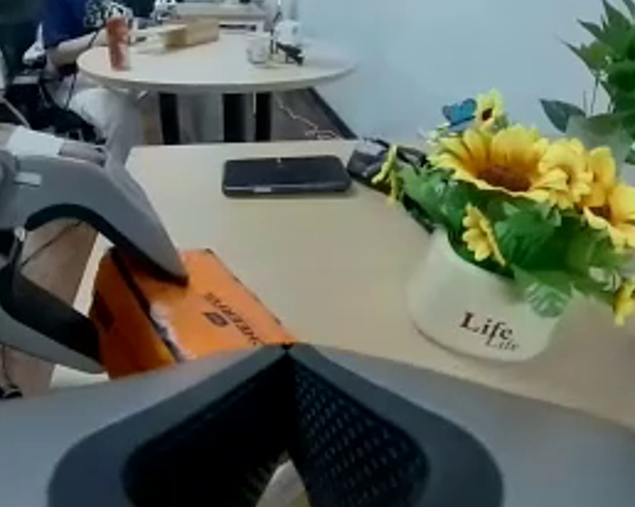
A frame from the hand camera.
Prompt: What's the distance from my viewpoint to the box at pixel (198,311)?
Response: I'd say 19 centimetres.

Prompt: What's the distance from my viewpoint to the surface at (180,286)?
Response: I'd say 20 centimetres.

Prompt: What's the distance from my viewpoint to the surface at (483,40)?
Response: I'd say 102 centimetres.

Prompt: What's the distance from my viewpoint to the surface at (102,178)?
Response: I'd say 16 centimetres.

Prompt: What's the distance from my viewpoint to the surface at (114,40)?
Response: I'd say 82 centimetres.

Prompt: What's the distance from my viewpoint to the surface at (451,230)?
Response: I'd say 28 centimetres.

